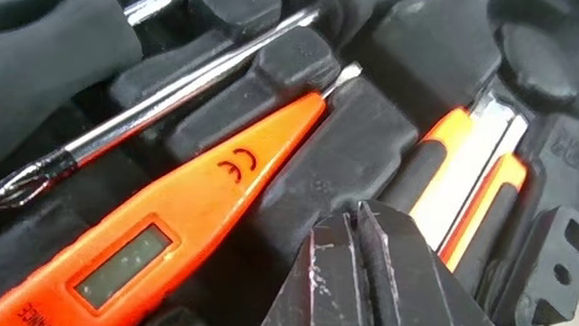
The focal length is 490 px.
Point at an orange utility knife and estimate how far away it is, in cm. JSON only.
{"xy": [467, 184], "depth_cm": 12.3}
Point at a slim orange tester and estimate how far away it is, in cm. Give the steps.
Pixel: (162, 244)
Endpoints: (71, 245), (138, 321)
Size in pixels = sqrt((138 - 71)^2 + (321 - 245)^2) = 101 px
Actual size: about 1.7 cm
Depth = focal length * actual size / size in pixels = 490 * 1.7 / 101 = 8.2 cm
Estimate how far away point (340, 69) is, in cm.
12.5
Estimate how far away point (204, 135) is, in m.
0.102
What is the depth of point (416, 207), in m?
0.112
